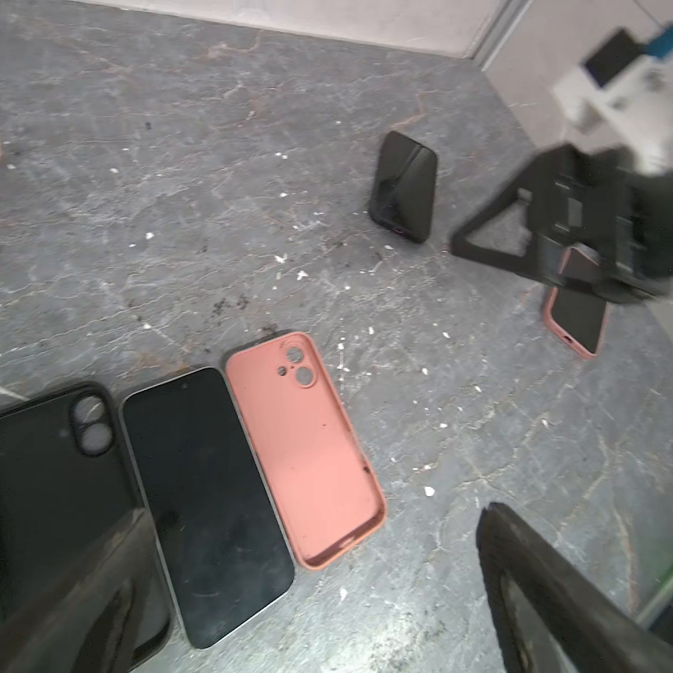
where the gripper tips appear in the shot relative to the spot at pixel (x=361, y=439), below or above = below
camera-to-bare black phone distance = 24 cm
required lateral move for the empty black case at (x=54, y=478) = left
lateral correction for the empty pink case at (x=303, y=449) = left: 1 cm
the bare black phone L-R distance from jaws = left: 7 cm
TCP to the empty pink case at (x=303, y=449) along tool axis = 15 cm
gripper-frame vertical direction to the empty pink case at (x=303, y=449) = down
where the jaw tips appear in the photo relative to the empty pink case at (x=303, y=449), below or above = below
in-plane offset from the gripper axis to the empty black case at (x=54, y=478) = left: 16 cm, down: 9 cm
